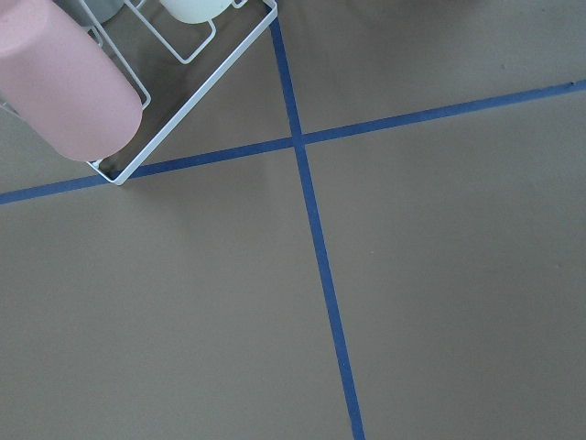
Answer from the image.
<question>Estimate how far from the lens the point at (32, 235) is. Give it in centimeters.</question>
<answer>~39.3 centimeters</answer>
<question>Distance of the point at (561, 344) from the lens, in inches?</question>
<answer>~14.8 inches</answer>
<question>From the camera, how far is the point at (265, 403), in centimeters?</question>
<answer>~37.5 centimeters</answer>
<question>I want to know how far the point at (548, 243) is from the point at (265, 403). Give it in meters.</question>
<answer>~0.292 meters</answer>
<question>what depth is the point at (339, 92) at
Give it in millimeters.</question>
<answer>~405 millimeters</answer>
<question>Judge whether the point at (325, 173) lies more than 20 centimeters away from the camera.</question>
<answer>yes</answer>
